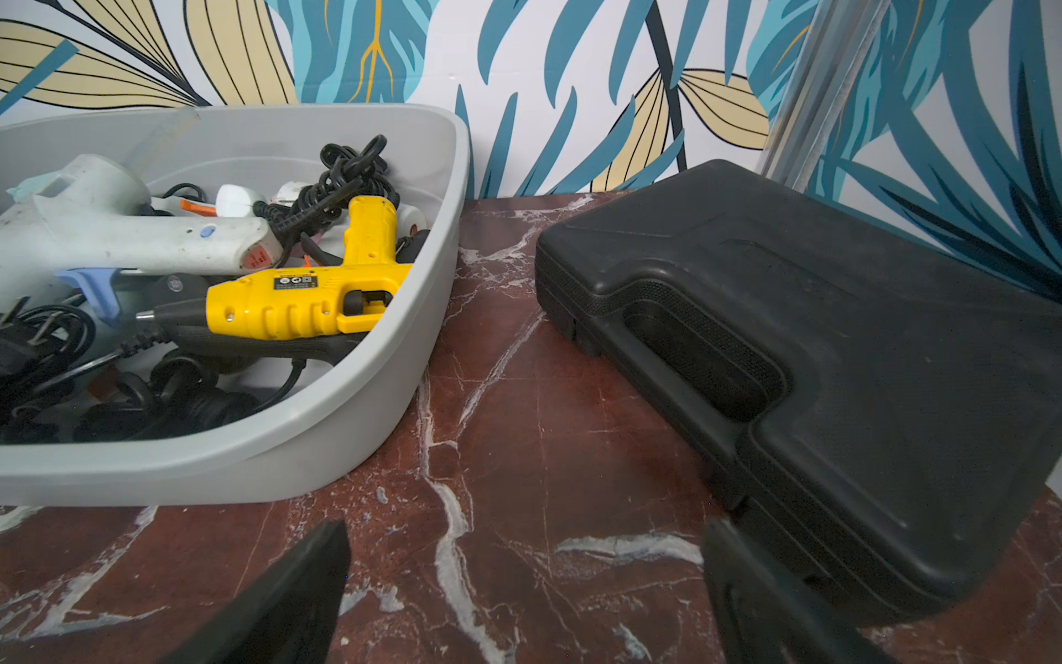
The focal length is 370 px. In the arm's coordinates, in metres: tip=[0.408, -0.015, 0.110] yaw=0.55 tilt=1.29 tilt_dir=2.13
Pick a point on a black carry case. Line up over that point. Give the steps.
Black carry case: at (857, 369)
Where the gripper would land: (530, 628)
Offset right in the image ~ 0.143 m
Offset up in the image ~ 0.072 m
Image right, in the arm's axes = (cos(yaw), sin(yaw)) = (cos(0.55), sin(0.55)) = (0.853, 0.523)
Image up, in the arm's axes = (-sin(yaw), cos(yaw)) = (-0.523, 0.853)
Move = offset right * image right + offset up * image up = 0.143 * (0.853, 0.523) + 0.072 * (-0.523, 0.853) = (0.084, 0.136) m
Target = tip + move = (0.408, -0.015) + (0.084, 0.136) = (0.492, 0.121) m
Distance to move = sqrt(0.084**2 + 0.136**2) = 0.160 m
Lined up before the move (within 0.02 m)? 0.160 >= 0.02, so no
